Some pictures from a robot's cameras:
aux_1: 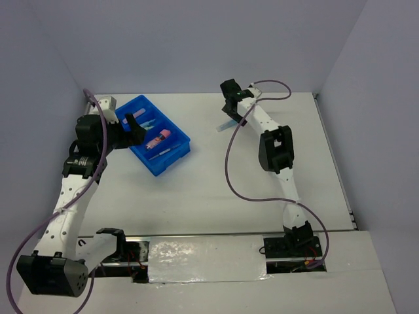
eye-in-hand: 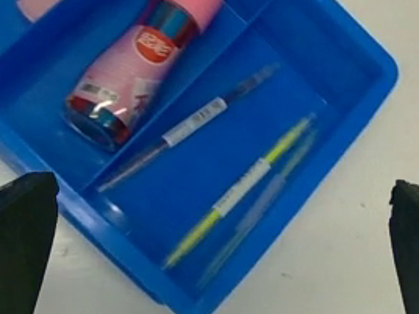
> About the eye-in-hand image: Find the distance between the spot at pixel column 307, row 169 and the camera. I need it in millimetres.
343
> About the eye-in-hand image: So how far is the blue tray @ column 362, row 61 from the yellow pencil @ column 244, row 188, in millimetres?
110
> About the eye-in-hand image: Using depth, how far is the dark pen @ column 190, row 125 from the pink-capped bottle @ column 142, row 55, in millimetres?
59
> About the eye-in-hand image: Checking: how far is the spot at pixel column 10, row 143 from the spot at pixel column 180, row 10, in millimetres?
139
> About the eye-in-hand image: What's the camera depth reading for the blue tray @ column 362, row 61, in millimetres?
377
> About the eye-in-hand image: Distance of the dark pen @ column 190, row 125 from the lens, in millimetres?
400
